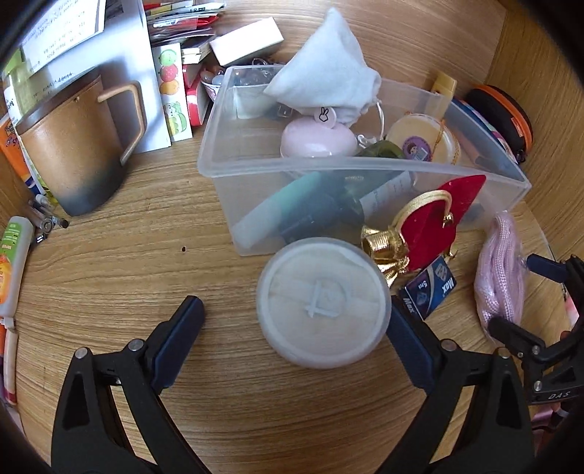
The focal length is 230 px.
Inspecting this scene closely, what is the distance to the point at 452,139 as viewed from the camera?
0.130m

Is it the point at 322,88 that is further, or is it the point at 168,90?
the point at 168,90

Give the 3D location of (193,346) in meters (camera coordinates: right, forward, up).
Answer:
(-0.054, 0.103, -0.060)

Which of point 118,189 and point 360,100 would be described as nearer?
point 360,100

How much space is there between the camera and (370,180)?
0.093 meters

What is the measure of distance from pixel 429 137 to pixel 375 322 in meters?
0.147

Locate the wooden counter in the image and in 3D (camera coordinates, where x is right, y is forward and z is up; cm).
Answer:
(127, 276), at (-11.1, 11.9, -2.7)

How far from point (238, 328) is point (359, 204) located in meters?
0.092

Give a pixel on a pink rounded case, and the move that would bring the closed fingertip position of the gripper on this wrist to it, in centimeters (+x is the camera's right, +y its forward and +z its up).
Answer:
(318, 140), offset (1.9, 1.9, 10.3)

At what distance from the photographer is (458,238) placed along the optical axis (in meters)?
0.165

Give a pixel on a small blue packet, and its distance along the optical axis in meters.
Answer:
[431, 288], 0.126 meters

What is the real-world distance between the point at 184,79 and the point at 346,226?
0.642ft

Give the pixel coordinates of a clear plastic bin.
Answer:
(350,167)

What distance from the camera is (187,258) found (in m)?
0.133

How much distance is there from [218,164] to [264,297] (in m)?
0.058

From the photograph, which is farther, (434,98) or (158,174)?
(434,98)

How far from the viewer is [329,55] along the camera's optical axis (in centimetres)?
11.1

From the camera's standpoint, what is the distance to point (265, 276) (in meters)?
0.101

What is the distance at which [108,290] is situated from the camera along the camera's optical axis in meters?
0.111

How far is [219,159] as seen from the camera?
0.085m

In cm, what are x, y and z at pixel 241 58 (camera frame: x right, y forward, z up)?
(-5.3, 17.5, 18.6)

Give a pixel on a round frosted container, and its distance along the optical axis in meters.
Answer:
(323, 302), 0.097 meters

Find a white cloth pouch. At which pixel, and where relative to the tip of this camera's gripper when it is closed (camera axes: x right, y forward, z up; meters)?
(329, 80), offset (0.025, -0.008, 0.139)
